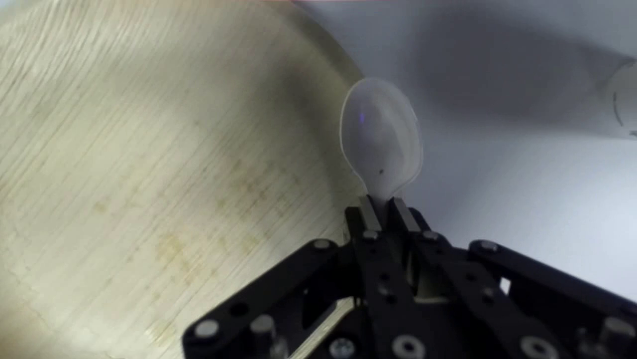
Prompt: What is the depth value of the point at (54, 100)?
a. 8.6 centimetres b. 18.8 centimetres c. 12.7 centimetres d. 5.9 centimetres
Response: b. 18.8 centimetres

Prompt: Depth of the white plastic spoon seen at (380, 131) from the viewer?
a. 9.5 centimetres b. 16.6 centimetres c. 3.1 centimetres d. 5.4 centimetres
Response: b. 16.6 centimetres

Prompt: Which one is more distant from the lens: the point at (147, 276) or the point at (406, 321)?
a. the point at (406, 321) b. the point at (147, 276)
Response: b. the point at (147, 276)

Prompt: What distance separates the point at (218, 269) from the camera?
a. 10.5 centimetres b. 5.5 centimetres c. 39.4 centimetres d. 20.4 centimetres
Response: d. 20.4 centimetres

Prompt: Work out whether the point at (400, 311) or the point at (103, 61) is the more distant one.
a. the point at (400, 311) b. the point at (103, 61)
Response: b. the point at (103, 61)

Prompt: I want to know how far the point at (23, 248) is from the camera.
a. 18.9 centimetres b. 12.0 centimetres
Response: a. 18.9 centimetres

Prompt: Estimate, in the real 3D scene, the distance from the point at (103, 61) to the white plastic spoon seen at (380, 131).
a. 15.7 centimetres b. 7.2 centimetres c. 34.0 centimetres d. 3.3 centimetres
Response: a. 15.7 centimetres

